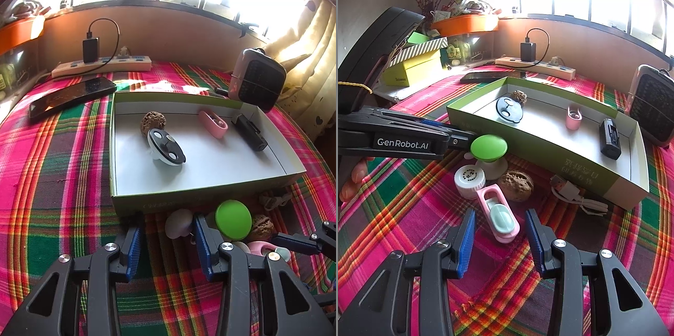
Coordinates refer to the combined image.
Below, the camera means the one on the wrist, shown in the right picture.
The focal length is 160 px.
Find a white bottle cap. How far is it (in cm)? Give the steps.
Pixel: (470, 178)
Edges: (457, 188), (484, 174)
Span in pixels = √((484 − 457)² + (188 − 174)²) = 30 px
Physical span ≈ 2.6 cm
Depth = focal length × physical span / span in pixels = 160 × 2.6 / 30 = 13.9 cm
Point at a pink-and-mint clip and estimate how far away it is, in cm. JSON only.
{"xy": [500, 217], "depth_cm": 10.7}
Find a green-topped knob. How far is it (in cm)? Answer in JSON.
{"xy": [489, 147], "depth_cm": 13.9}
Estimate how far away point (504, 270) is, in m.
0.102
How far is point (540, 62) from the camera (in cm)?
40.4
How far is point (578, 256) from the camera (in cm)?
6.5
